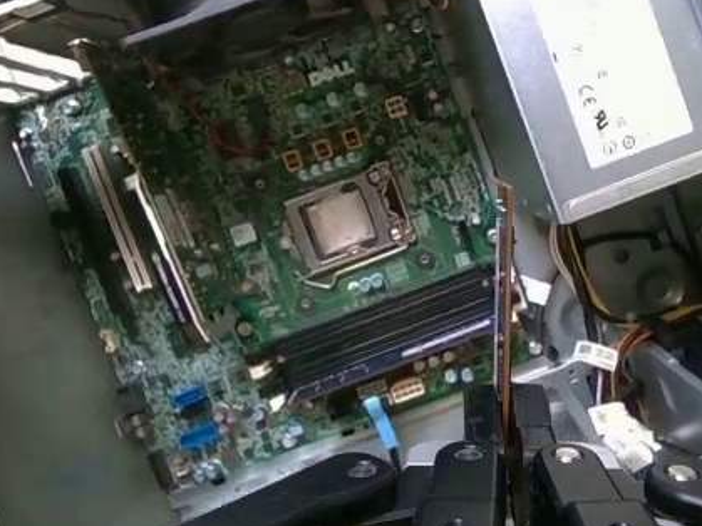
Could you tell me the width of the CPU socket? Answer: 66 mm
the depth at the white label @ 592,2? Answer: 249 mm
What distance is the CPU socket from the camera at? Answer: 387 mm
